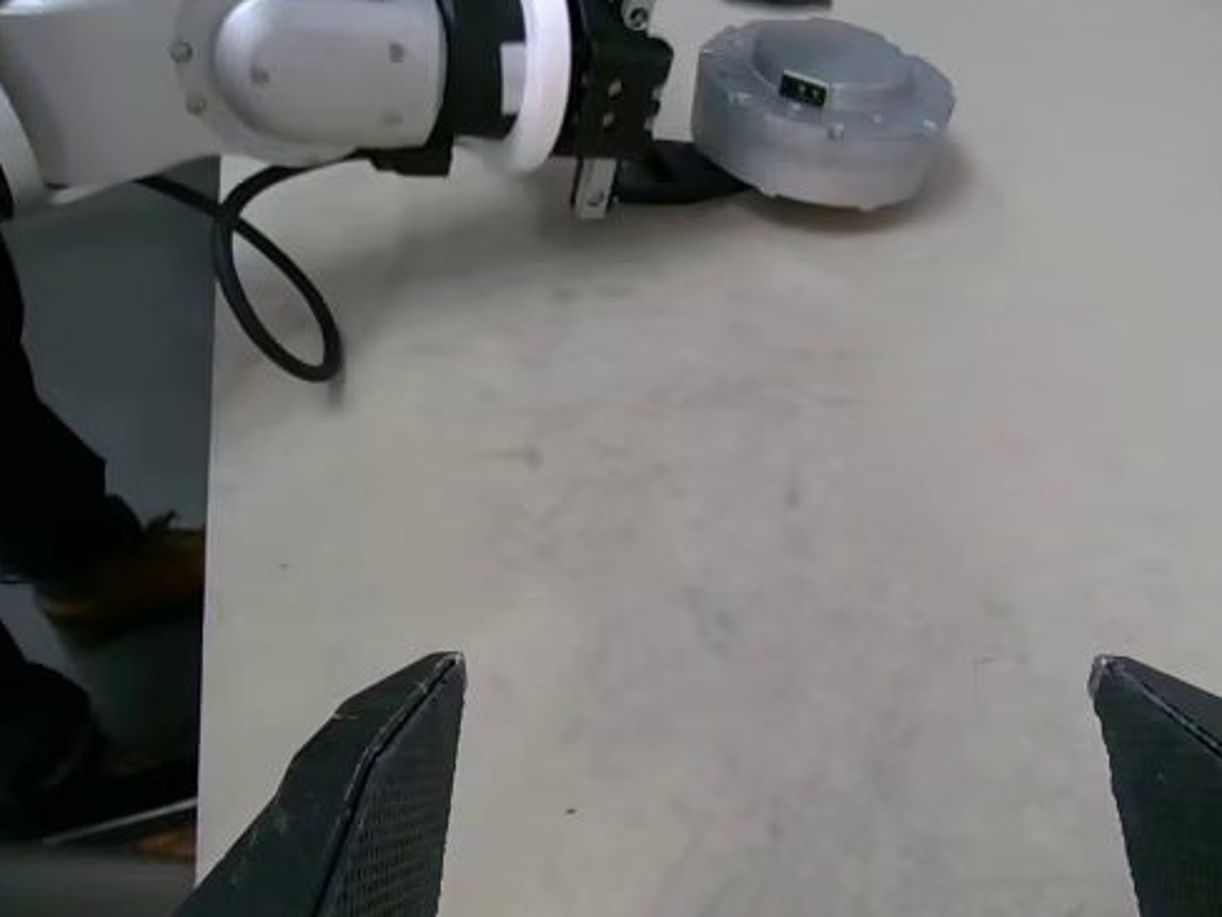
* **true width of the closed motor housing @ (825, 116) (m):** 0.084
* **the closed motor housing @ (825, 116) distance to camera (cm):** 31.6
